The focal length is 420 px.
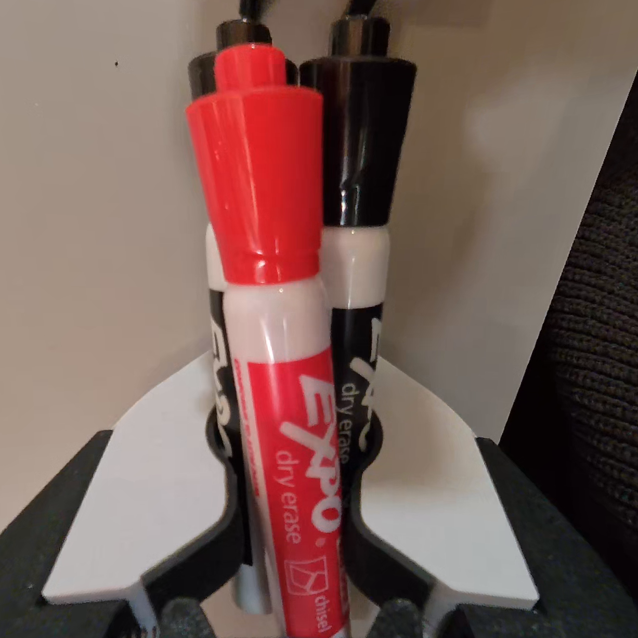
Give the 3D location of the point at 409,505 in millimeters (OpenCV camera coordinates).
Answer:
(17, 35, 73)

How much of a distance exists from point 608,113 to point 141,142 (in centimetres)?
15.7

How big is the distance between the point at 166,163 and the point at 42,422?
0.313ft

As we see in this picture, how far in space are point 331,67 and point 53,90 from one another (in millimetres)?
110

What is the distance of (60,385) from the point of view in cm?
13.5

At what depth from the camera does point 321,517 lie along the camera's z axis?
7.3 cm

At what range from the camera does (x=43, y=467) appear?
134 millimetres

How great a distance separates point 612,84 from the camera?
163 millimetres

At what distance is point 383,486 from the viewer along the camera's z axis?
7.7 cm

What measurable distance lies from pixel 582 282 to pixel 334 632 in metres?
0.163

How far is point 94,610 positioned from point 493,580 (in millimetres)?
60

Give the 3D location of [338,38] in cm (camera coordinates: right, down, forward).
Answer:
(0.3, -4.1, 7.3)

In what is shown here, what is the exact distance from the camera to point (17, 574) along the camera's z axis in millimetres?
57

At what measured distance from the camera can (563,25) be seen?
0.526ft

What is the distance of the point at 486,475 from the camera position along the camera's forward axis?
0.081m

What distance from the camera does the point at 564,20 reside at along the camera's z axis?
0.526 ft

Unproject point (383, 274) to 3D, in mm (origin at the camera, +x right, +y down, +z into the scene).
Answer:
(12, -7, 80)
